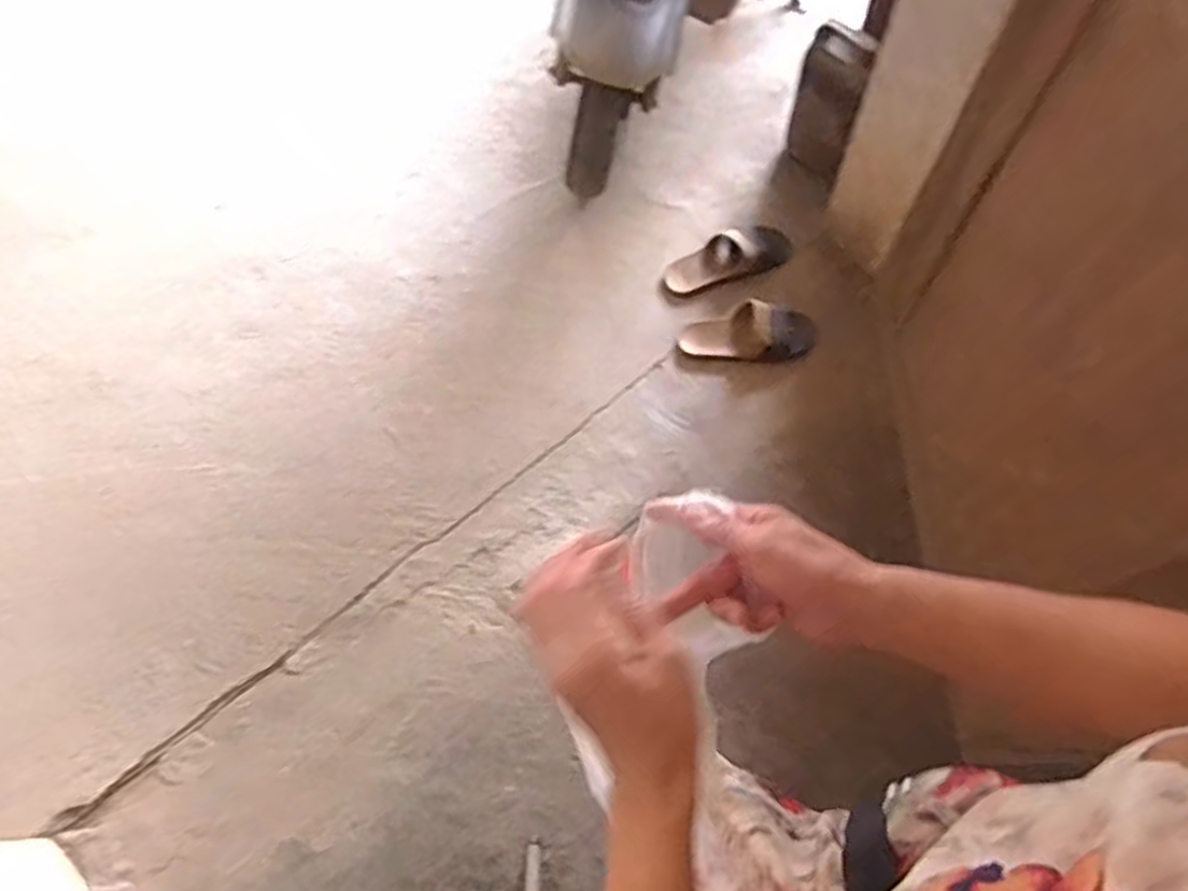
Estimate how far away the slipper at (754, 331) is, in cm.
149.1
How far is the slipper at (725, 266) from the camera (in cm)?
151.7
